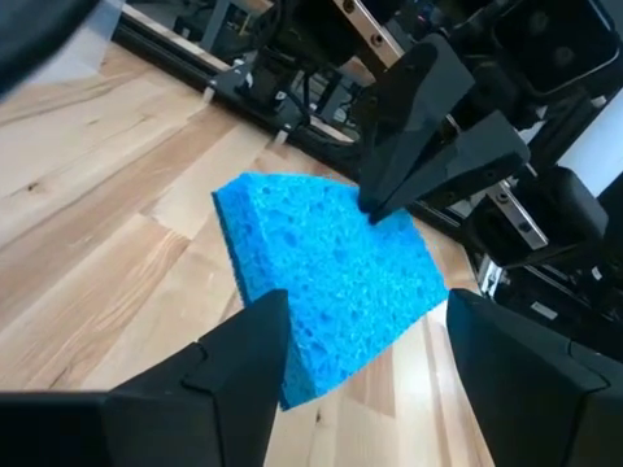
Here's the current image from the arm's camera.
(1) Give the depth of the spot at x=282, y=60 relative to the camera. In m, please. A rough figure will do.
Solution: 0.53
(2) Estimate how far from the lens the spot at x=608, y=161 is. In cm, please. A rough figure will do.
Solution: 297
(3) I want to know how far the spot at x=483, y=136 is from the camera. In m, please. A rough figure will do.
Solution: 0.18
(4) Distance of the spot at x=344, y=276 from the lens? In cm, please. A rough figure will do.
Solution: 13
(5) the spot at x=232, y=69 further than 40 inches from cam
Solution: no
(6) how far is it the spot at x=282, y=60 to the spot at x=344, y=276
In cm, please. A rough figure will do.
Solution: 46
